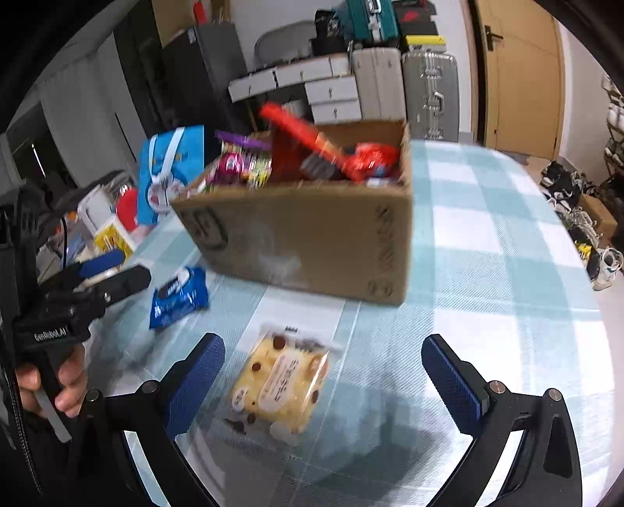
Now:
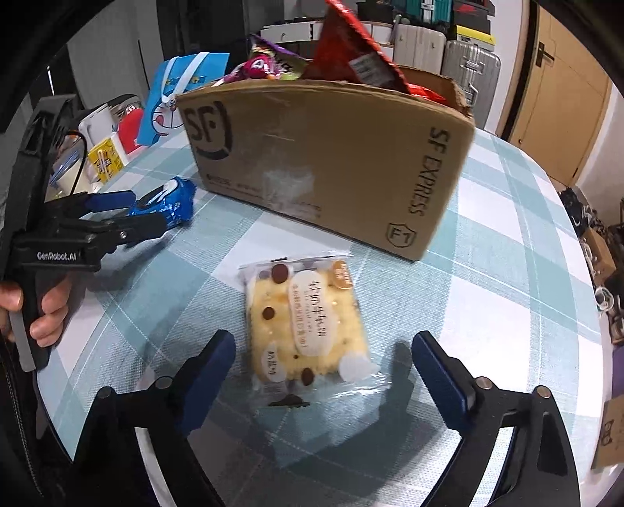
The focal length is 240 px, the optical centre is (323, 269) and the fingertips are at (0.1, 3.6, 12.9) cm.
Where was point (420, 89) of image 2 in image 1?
[372, 148]
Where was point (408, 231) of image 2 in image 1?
[385, 285]
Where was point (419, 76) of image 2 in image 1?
[371, 130]
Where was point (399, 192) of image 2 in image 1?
[367, 259]
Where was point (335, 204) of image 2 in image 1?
[323, 275]
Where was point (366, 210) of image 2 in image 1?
[347, 276]
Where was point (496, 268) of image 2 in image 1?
[477, 288]
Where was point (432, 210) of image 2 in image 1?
[398, 266]
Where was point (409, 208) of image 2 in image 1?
[380, 269]
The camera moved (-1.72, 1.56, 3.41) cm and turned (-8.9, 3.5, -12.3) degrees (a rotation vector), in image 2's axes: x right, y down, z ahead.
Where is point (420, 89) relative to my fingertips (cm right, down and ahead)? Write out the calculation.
Same point in image 1: (372, 148)
Lens distortion: too large to triangulate
Depth by eye ≈ 12.6 cm
Right of the camera ≈ 7.0 cm
Down from the camera ≈ -13.0 cm
From the fingertips = (right, down, depth) - fingertips = (7.0, -13.0, 12.6) - (0.1, 3.6, 12.9) = (6.9, -16.6, -0.3) cm
If I closed now, would that point be between the fingertips? no
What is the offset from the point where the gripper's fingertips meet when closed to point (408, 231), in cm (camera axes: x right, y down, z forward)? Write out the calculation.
Same point in image 1: (385, 285)
Lens distortion: too large to triangulate
Depth by eye ≈ 13.4 cm
Right of the camera ≈ 5.0 cm
Down from the camera ≈ -2.2 cm
From the fingertips = (right, down, depth) - fingertips = (5.0, -2.2, 13.4) - (0.1, 3.6, 12.9) = (4.9, -5.8, 0.5) cm
If I closed now, would that point be between the fingertips? no
